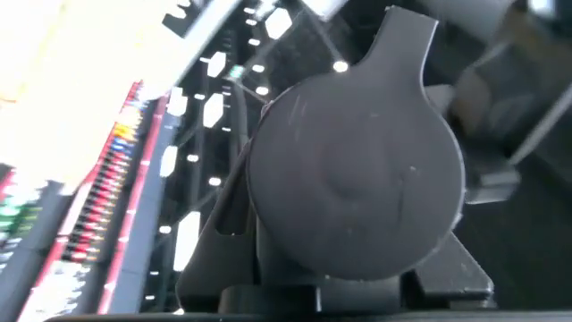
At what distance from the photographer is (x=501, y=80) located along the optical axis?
0.164m

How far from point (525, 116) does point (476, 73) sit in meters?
0.036

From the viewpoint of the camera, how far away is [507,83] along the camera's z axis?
16.2 cm

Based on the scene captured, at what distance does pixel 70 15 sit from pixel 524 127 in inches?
28.02

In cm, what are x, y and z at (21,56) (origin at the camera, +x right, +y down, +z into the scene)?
(-53.1, -20.6, 57.8)

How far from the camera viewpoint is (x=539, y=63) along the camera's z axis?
15.2 centimetres

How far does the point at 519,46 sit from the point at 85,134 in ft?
2.814

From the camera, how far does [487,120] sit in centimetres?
17.2

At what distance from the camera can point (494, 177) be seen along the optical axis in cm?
16.8

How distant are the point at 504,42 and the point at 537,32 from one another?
0.79 inches

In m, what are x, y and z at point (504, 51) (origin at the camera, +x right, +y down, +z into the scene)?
(0.127, -0.063, 0.168)

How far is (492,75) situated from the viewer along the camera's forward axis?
16.8cm

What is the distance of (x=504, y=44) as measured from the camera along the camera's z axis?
0.557ft

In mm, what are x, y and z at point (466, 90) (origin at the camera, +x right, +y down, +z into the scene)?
(115, -44, 184)

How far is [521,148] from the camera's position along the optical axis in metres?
0.172

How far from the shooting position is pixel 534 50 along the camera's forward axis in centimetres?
15.3

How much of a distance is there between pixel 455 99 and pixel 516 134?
4.3cm
